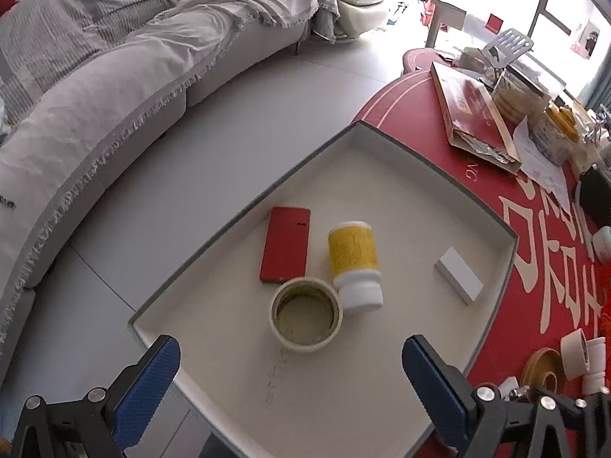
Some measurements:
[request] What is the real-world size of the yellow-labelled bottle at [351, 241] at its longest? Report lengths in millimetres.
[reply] Maybe 66 mm.
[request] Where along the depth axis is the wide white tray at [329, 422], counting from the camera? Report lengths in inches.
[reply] 6.6 in, roughly.
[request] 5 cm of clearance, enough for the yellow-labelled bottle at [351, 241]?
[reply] yes
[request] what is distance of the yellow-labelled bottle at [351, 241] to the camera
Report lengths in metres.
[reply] I'd say 0.184 m.
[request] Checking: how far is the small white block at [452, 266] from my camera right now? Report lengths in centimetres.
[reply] Roughly 20.3 cm.
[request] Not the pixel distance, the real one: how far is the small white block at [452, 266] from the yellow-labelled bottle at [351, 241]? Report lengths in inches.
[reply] It comes to 4.0 in.
